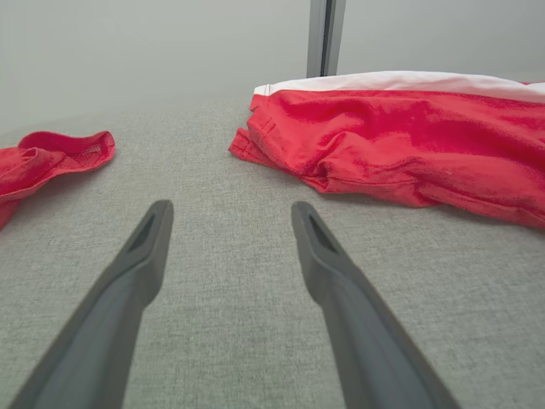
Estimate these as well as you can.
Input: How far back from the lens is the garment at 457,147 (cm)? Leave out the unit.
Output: 21.2
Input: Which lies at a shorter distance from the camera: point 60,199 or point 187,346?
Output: point 187,346
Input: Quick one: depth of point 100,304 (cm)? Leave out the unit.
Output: 6.6
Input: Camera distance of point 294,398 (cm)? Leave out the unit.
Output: 13.3
